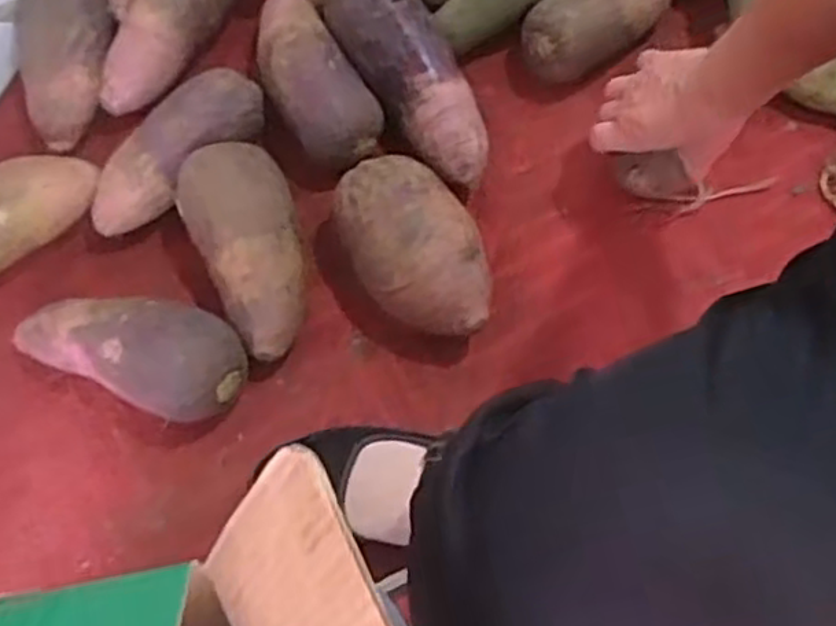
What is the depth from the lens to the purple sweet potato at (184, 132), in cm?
71.1
